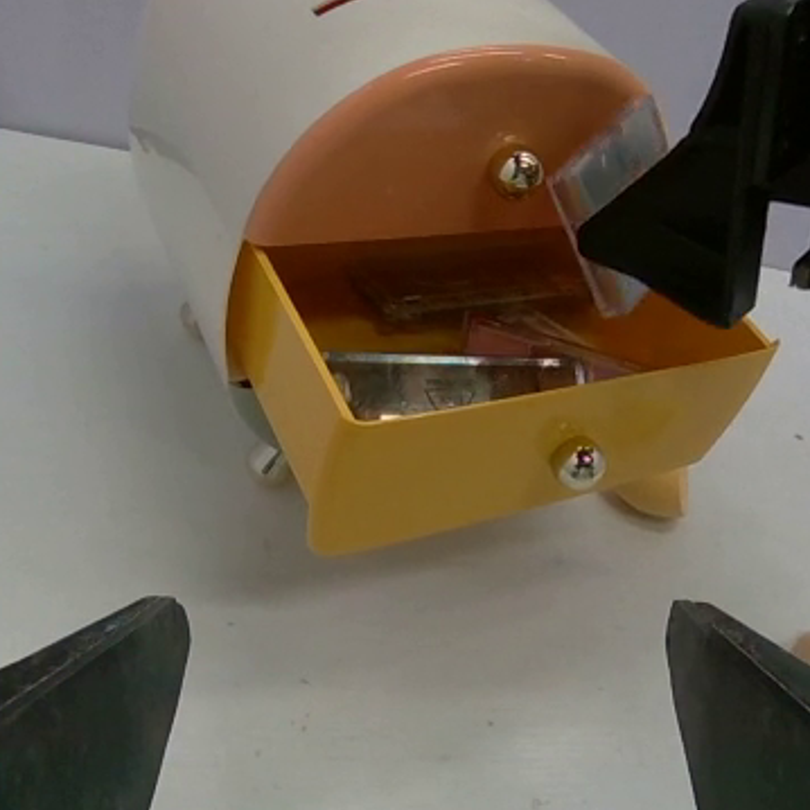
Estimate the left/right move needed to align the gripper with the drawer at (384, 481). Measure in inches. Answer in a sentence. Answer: I need to move sideways to line up with the drawer at (384, 481), and the move is 0.9 in to the left.
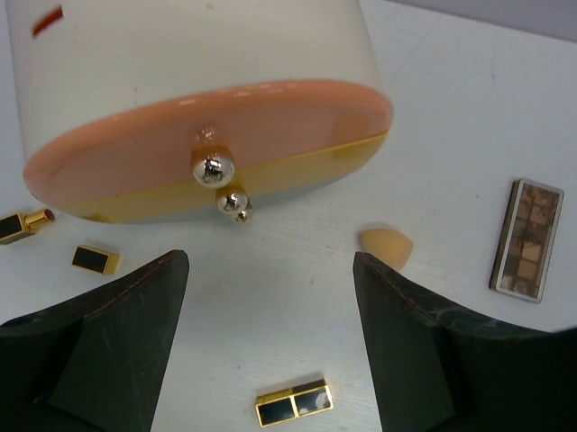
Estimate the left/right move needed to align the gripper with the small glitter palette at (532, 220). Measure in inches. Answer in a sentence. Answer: I need to move sideways to line up with the small glitter palette at (532, 220), and the move is 11.1 in to the right.
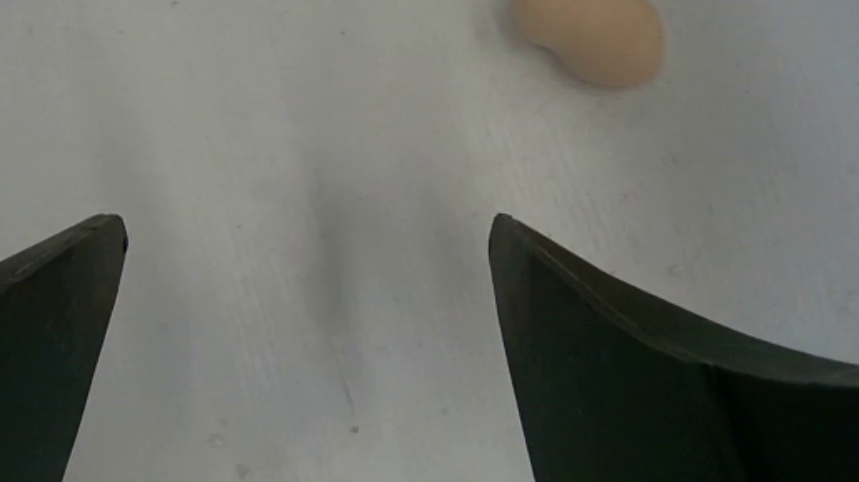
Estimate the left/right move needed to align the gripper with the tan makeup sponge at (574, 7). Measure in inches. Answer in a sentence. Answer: I need to move sideways to line up with the tan makeup sponge at (574, 7), and the move is 3.3 in to the right.
